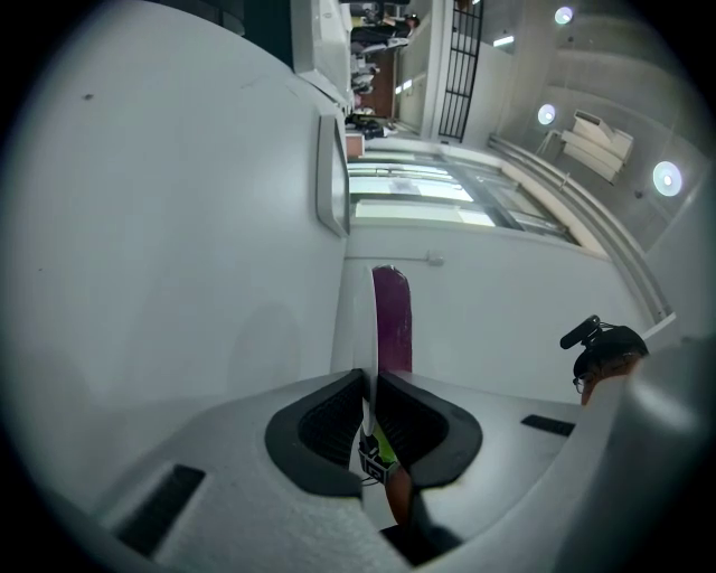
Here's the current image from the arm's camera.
> I need to know which of the point at (262, 307) and the point at (503, 327) is farther from the camera.
point at (503, 327)
> How far does the point at (388, 247) lie from the point of view of this shot in millimetres? Number only.
955
> Find the real distance, not the image one, between the point at (388, 247) and the point at (318, 340). I need it in millimetres. Number only.
740
> Does the point at (318, 340) or the point at (352, 234) sit farther from the camera?
point at (352, 234)
> does the point at (427, 319) sit further than 500 millimetres away from the lens
True or false?
True
> What's the distance from my viewpoint to the point at (347, 395) in millimetres? Number only.
83
> How far is the point at (347, 395) from the point at (262, 307) in millimetres? Number only.
122
> Say how far the point at (352, 234) is from the point at (427, 319). I need it in millimetres. Number only.
655
